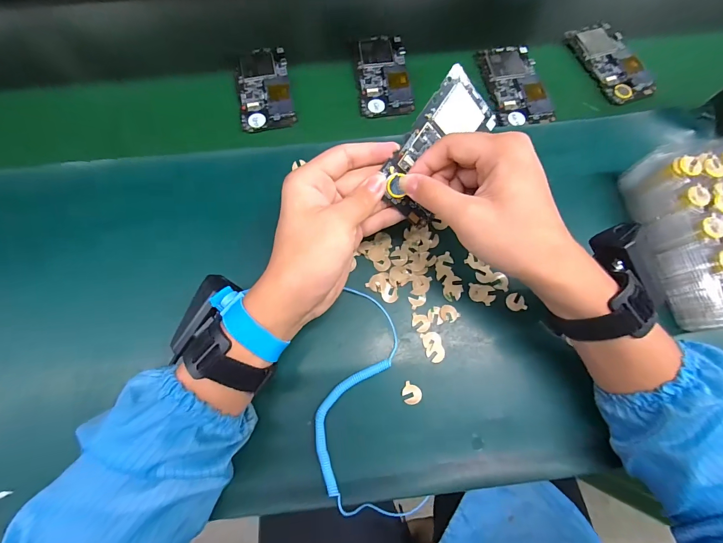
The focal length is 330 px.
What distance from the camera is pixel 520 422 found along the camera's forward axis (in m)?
0.305

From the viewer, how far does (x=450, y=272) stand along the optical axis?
33.7 centimetres

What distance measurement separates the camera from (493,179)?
231mm

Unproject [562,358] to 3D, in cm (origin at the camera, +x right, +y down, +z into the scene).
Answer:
(18.8, 8.1, 30.9)

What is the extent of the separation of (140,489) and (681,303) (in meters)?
0.478

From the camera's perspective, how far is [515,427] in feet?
0.996

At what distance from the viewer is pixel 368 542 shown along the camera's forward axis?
388 mm

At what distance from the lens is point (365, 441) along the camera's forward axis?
0.295 m

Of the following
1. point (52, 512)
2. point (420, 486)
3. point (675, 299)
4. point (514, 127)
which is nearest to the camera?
point (52, 512)

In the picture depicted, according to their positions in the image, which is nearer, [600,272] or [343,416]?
[600,272]

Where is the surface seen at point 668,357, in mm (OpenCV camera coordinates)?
(217, 61, 235)

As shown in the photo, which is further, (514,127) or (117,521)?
(514,127)

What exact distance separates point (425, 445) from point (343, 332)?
12.3cm

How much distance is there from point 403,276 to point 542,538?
0.374 m

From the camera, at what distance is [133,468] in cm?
20.8

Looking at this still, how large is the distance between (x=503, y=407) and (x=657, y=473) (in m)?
0.112

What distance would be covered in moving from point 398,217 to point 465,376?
161 mm

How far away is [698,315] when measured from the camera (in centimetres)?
30.1

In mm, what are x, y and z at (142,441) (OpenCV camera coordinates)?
(-140, 109, 213)

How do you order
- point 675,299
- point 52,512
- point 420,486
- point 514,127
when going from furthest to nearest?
1. point 514,127
2. point 675,299
3. point 420,486
4. point 52,512

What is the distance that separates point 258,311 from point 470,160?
0.187 metres

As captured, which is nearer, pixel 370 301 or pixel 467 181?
pixel 467 181

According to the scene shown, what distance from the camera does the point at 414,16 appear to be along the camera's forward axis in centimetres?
89.3
